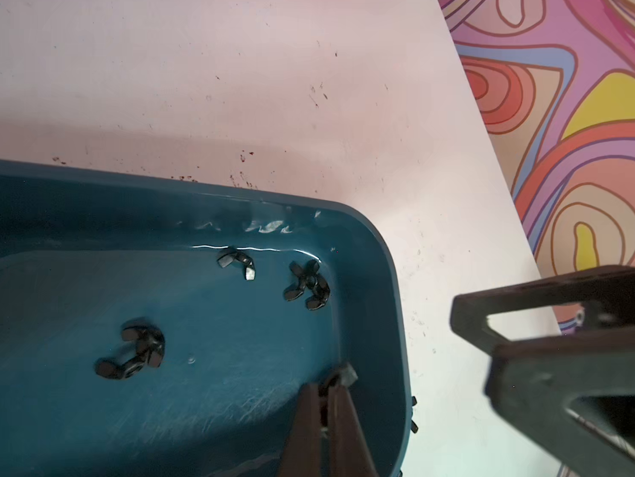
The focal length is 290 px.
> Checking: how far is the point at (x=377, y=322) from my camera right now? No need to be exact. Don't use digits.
Twenty centimetres
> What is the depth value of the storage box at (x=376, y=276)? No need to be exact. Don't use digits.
Twenty centimetres
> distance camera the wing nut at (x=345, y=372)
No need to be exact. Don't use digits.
Twenty-two centimetres
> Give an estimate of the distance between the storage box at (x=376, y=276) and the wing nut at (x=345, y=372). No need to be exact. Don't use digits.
Eight centimetres
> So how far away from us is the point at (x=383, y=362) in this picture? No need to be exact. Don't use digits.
Twenty centimetres
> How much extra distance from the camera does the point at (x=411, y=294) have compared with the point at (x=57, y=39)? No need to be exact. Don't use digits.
Eleven centimetres
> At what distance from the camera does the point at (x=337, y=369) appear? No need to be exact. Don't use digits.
Twenty-two centimetres
